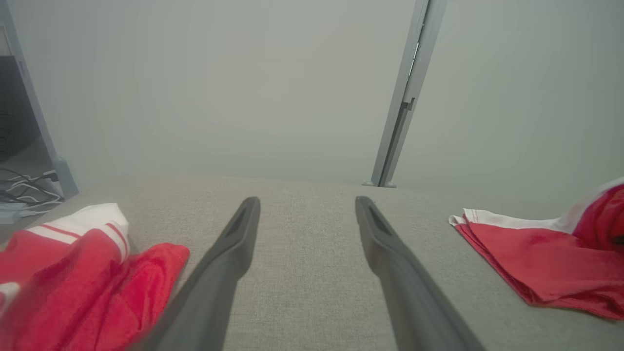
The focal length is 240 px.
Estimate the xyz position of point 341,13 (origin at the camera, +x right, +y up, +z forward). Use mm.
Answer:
(67, 399, 538)

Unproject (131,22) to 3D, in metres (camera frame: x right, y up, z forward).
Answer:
(-0.410, 0.373, 0.516)

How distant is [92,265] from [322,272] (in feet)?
0.607

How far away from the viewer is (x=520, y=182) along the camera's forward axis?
76.5 cm

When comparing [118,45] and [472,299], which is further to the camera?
[118,45]

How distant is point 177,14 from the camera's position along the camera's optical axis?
516mm

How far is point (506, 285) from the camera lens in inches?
9.88

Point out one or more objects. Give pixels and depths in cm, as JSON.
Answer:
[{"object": "folded garment", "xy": [546, 263], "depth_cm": 25.1}]

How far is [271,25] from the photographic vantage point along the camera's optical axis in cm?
54.1

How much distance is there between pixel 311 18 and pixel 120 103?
524mm

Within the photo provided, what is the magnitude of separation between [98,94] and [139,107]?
4.02 inches

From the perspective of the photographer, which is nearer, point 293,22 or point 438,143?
point 293,22

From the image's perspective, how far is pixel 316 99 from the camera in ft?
2.043

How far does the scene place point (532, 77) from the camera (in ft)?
2.032

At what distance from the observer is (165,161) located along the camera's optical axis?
0.677m

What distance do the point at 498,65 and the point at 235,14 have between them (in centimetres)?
67.0

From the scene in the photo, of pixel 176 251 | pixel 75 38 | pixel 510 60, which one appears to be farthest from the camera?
pixel 510 60

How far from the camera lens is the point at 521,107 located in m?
0.656
